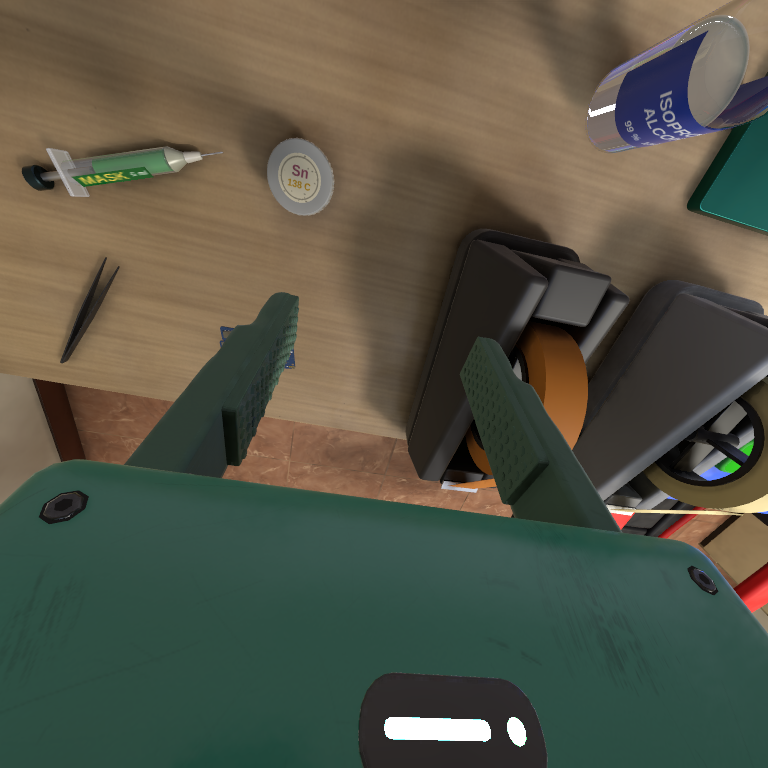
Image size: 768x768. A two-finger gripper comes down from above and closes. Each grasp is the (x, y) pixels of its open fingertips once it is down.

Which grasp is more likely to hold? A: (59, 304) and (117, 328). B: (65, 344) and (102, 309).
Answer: A

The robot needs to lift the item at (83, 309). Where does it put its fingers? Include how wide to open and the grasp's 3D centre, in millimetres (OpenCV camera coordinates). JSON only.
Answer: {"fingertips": [[69, 303], [107, 327]], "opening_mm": 31, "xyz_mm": [-252, -58, 267]}

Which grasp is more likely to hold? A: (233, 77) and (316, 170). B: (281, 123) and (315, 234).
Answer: B

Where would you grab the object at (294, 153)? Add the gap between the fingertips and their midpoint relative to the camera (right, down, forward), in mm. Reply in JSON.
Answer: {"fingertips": [[298, 229], [316, 126]], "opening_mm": 64, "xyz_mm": [-54, -143, 221]}

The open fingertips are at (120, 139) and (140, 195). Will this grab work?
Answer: Yes

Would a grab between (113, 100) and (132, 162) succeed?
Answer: No

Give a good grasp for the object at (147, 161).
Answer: [[131, 131], [159, 197]]

